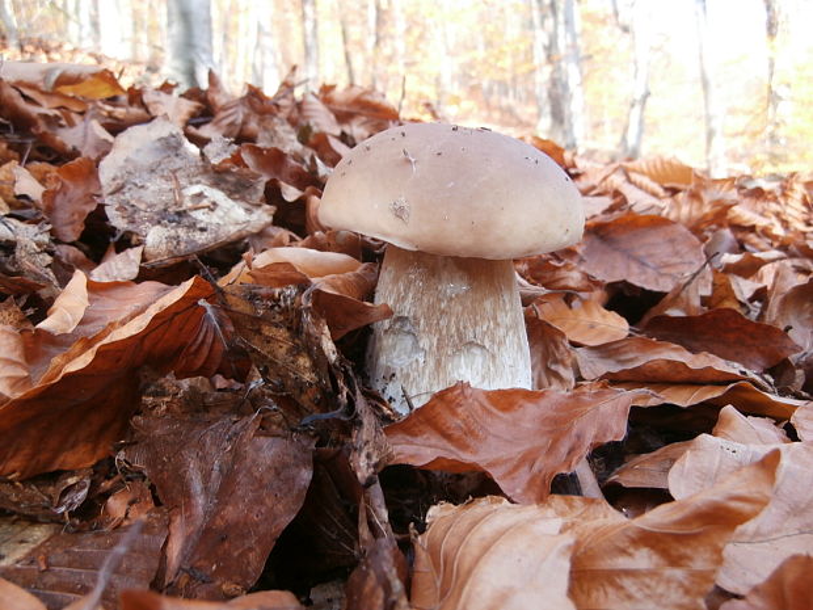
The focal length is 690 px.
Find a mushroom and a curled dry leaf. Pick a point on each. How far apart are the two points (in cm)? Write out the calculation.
Mushroom: at (450, 249), depth ≈ 20.7 cm
Curled dry leaf: at (512, 433), depth ≈ 20.4 cm
Gap across the image ≈ 5.7 cm
Depth gap = 20.7 - 20.4 = 0.3 cm
Total distance = sqrt(gap across the image^2 + depth gap^2) = sqrt(5.7^2 + 0.3^2) = 5.7 cm
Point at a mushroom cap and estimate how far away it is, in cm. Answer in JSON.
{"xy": [453, 194], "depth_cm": 20.6}
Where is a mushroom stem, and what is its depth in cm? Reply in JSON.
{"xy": [446, 327], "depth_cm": 24.5}
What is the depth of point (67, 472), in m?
0.185
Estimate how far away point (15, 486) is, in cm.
17.7
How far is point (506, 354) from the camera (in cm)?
25.0
